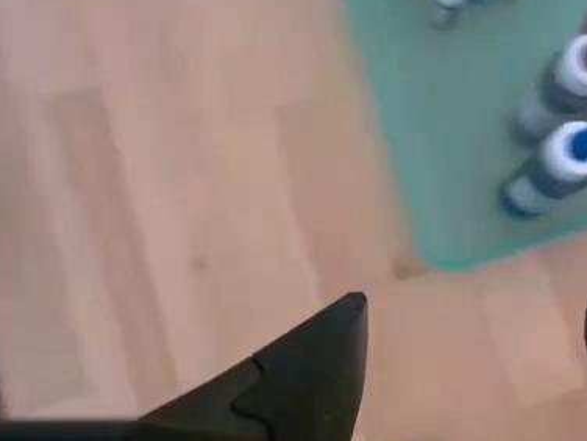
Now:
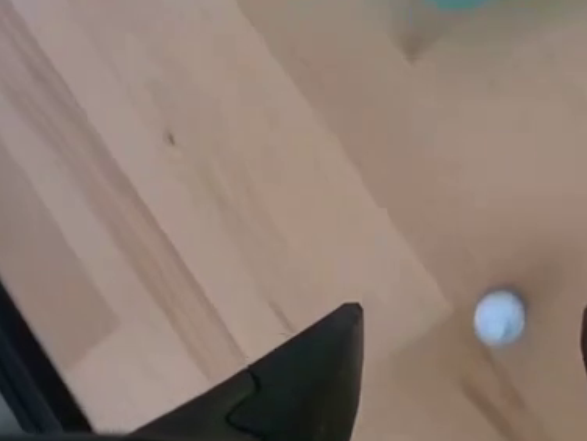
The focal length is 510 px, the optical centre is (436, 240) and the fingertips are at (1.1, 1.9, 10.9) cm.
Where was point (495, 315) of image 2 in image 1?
out of view
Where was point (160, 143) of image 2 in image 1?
[190, 267]
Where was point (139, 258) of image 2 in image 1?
[133, 347]
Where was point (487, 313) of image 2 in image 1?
out of view
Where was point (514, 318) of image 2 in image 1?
out of view
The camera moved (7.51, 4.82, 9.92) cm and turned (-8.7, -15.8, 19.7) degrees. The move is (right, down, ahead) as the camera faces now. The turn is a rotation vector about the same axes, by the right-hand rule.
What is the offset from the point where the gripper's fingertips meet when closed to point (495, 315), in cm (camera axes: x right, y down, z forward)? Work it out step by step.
Match in image 1: out of view, so can't triangulate
Depth ~ 17.8 cm
Right of the camera = (x - centre x) * depth / focal length = (495 - 436) * 17.8 / 510 = 2.1 cm
Down from the camera = (y - centre y) * depth / focal length = (315 - 240) * 17.8 / 510 = 2.6 cm
Offset = (right, down, depth) - fingertips = (2.1, 2.6, 17.8) - (1.1, 1.9, 10.9) = (1.0, 0.7, 6.9) cm
Is that point where the fingertips would close? no
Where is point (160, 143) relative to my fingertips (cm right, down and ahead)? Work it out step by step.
Match in image 1: (190, 267)
Lens distortion: small
With the camera's turn undone = (190, 267) rotated by (8.7, 15.8, -19.7) degrees = (354, 243)
Disparity in x = 354 - 160 = 194 px
Pixels from centre = 354 - 436 = -82 px
Depth = (focal length * move right - pixels from centre * move ahead) / disparity = (510 * 7.51 - (-82) * 9.92) / 194 = (3830.1 - (-813.44)) / 194 = 4643.54 / 194 = 23.9 cm
Right of the camera ~ -13.1 cm
Down from the camera ~ -4.6 cm
Offset = (right, down, depth) - fingertips = (-13.1, -4.6, 23.9) - (1.1, 1.9, 10.9) = (-14.2, -6.5, 13.0) cm
Is that point where the fingertips would close? no
